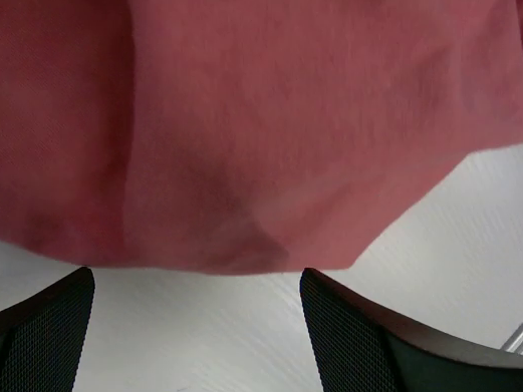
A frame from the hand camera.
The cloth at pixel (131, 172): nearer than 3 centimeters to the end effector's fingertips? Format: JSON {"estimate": false}
